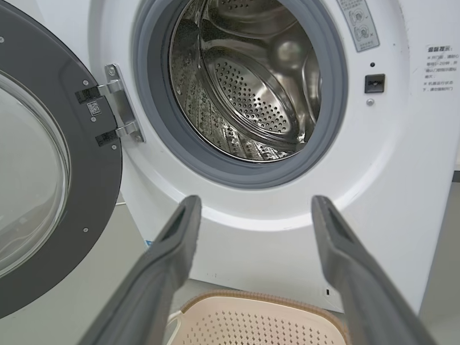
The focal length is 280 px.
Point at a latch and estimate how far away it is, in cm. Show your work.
Location: (112, 90)
Edges: (105, 69), (129, 135)
Span in pixels = √((129 − 105)² + (135 − 69)²) = 70 px
Real span ≈ 11.8 cm
Depth = focal length × real span ÷ span in pixels = 280 × 11.8 ÷ 70 = 47.2 cm
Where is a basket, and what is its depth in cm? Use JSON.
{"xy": [241, 329], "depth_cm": 55.9}
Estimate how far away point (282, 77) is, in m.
0.759
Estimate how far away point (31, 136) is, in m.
0.392
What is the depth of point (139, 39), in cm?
43.1
